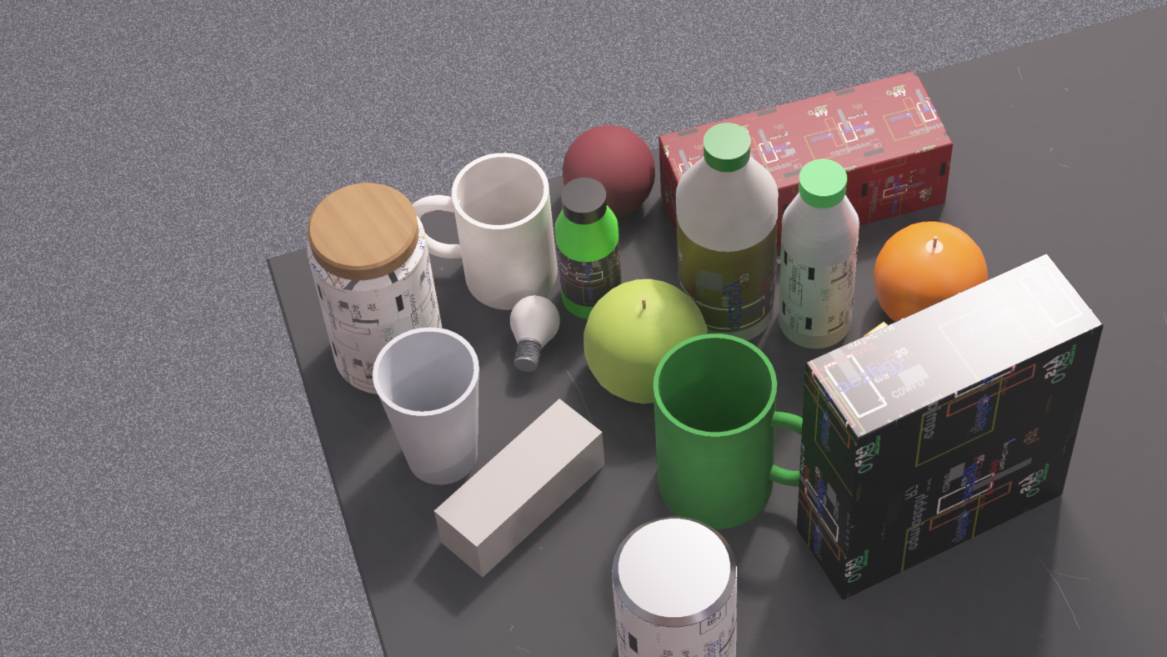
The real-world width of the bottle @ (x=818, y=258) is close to 0.05 metres.
